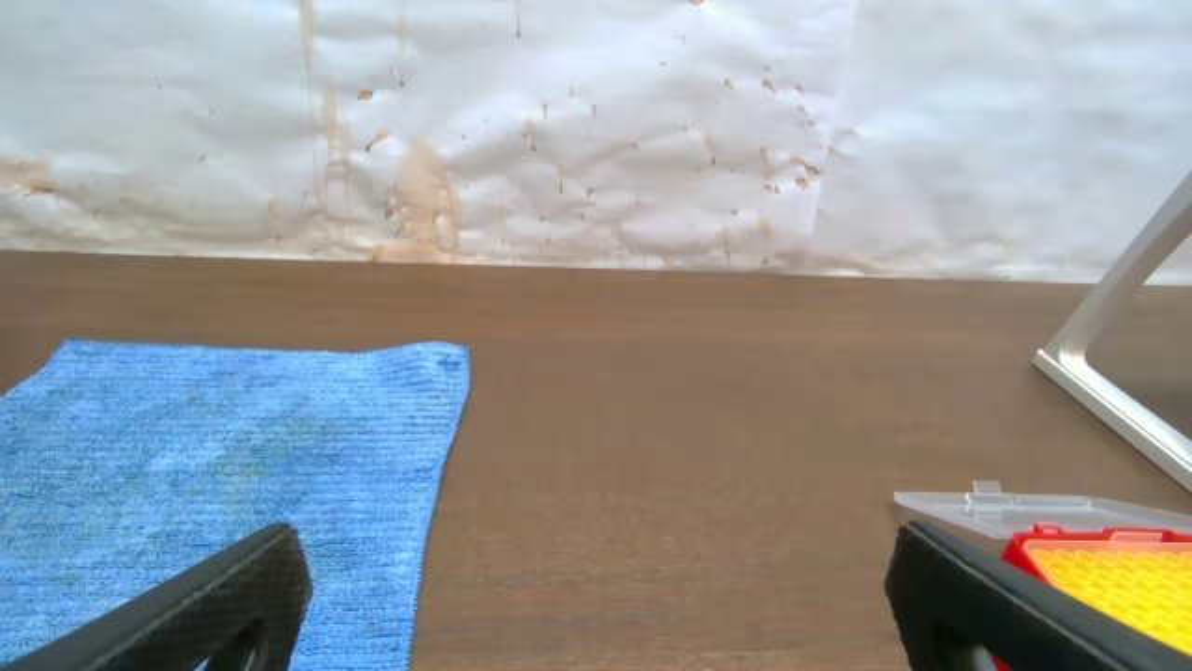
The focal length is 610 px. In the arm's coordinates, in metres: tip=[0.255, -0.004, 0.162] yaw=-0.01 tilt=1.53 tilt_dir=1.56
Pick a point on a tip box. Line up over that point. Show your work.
Tip box: pixel (1099, 567)
Spot straight below the gripper: below the image
Error right in the image ≈ 0.213 m
Error up in the image ≈ 0.116 m
Image right, in the arm's axes = (cos(yaw), sin(yaw)) = (cos(-0.01), sin(-0.01)) = (1.000, -0.010)
Image up, in the arm's axes = (-sin(yaw), cos(yaw)) = (0.010, 1.000)
Move = error right × image right + error up × image up = 0.213 × (1.000, -0.010) + 0.116 × (0.010, 1.000) = (0.214, 0.114) m
Target = tip + move = (0.255, -0.004) + (0.214, 0.114) = (0.469, 0.110) m
Distance to move = √(0.214² + 0.114²) = 0.242 m
Lined up to begin with (within 0.02 m)? 0.242 ≥ 0.02, so no
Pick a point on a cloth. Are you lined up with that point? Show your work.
Cloth: pixel (207, 468)
Spot straight below the gripper: below the image
Error right in the image ≈ -0.219 m
Error up in the image ≈ 0.185 m
Image right, in the arm's axes = (cos(yaw), sin(yaw)) = (cos(-0.01), sin(-0.01)) = (1.000, -0.010)
Image up, in the arm's axes = (-sin(yaw), cos(yaw)) = (0.010, 1.000)
Move = error right × image right + error up × image up = -0.219 × (1.000, -0.010) + 0.185 × (0.010, 1.000) = (-0.217, 0.187) m
Target = tip + move = (0.255, -0.004) + (-0.217, 0.187) = (0.038, 0.183) m
Distance to move = √((-0.217)² + 0.187²) = 0.286 m
Lined up (within 0.02 m)? 0.286 ≥ 0.02, so no
